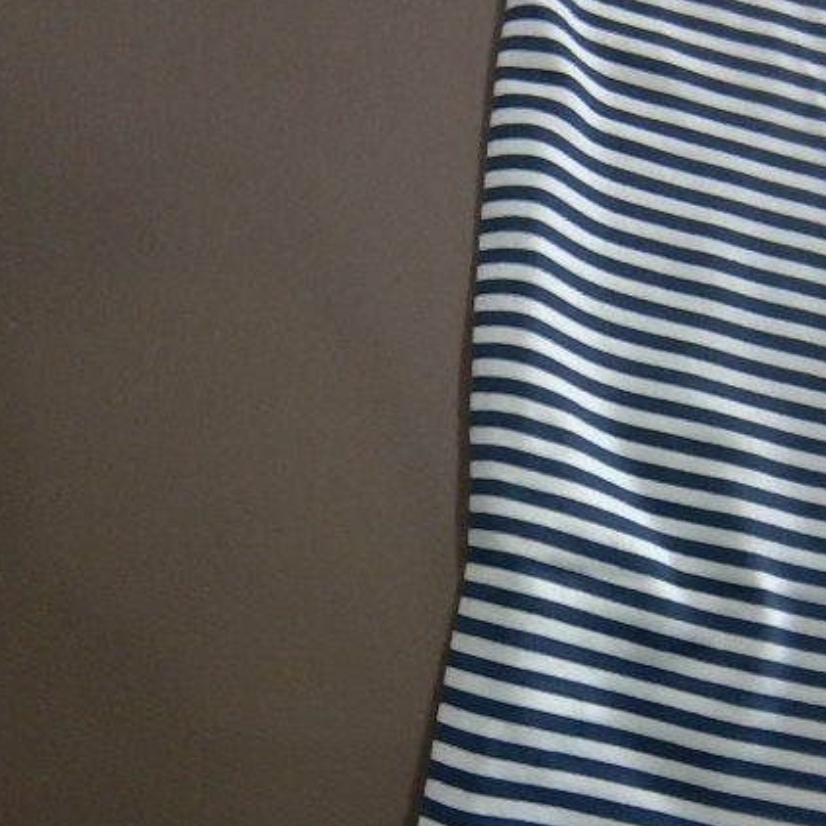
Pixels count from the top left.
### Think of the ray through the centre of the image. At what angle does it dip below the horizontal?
about 77 degrees

